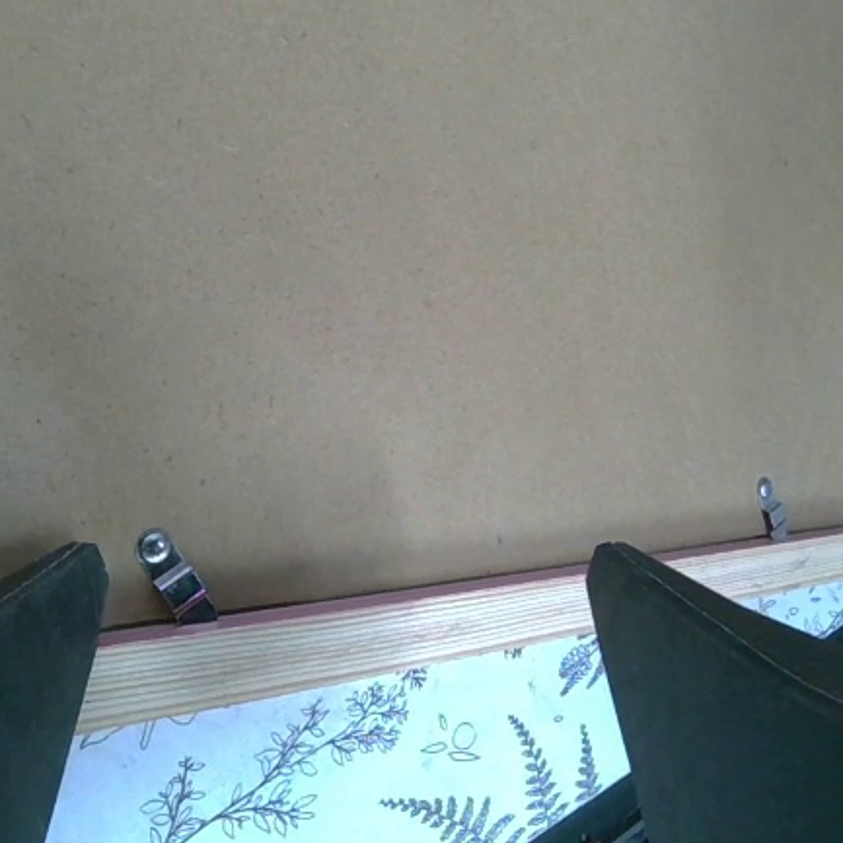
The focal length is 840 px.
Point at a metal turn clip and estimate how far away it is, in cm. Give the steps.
Location: (176, 579)
Opposite edges: (144, 532), (202, 622)
Span in the image = sqrt((202 - 144)^2 + (622 - 532)^2) = 107 px
Real span: about 2.2 cm
Distance from the camera = focal length * real span / span in the image = 840 * 2.2 / 107 = 17.3 cm
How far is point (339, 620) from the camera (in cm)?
18.0
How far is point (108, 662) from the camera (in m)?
0.155
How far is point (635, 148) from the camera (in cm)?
23.4
